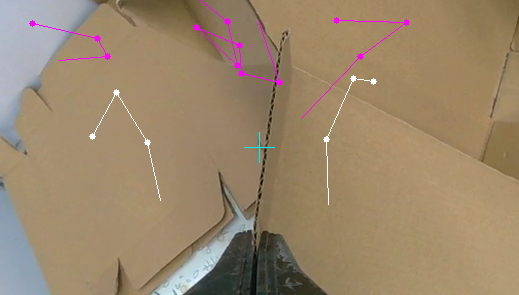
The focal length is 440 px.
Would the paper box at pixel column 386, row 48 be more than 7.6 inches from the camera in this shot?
yep
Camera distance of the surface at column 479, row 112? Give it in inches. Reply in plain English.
That's 14.3 inches.
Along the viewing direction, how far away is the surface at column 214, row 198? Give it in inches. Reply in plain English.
Depth: 19.6 inches.
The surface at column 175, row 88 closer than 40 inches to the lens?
yep
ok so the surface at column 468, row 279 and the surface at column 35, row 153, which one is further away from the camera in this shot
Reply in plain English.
The surface at column 35, row 153, by depth.
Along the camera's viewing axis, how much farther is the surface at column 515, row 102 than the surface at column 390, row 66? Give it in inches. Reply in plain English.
That's about 2.4 inches.
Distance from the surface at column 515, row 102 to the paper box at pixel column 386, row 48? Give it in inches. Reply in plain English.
Best guess: 5.7 inches.
